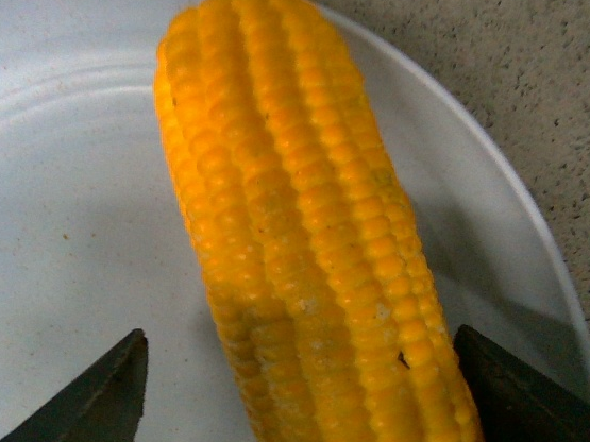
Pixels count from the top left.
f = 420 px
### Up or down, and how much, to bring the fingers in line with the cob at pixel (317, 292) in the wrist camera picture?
Up: 1.0 inches

